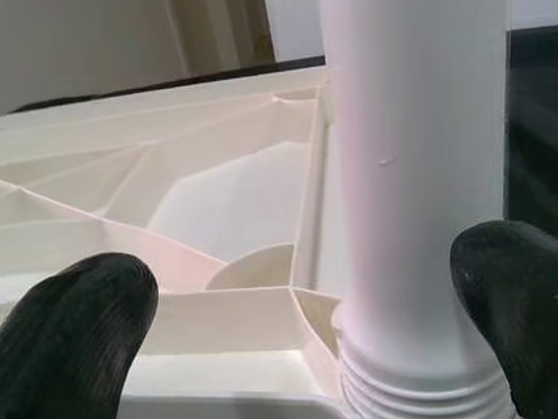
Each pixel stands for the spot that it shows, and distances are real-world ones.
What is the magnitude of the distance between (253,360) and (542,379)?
11.4cm

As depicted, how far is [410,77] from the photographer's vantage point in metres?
0.100

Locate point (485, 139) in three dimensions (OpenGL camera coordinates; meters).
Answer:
(0.041, 0.014, -0.107)

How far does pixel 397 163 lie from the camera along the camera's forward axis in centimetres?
10.7

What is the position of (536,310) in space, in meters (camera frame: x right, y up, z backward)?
(0.036, -0.014, -0.075)

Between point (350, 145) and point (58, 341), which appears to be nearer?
point (58, 341)

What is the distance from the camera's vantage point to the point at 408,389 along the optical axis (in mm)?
126

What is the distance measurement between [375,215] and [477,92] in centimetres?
3.2

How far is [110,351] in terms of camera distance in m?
0.075

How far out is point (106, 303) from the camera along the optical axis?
0.257 feet

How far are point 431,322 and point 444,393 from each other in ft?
0.059

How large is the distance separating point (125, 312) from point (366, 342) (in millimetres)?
68

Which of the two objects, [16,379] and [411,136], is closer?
[16,379]

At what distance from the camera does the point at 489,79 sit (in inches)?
4.06

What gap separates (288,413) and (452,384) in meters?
0.055

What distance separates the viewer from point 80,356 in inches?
2.68

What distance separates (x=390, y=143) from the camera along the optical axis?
106mm

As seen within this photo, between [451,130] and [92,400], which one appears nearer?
[92,400]

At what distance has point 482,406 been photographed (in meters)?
0.123

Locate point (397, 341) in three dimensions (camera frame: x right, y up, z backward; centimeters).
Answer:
(2.7, -3.1, -12.4)

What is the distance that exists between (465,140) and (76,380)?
0.081 meters
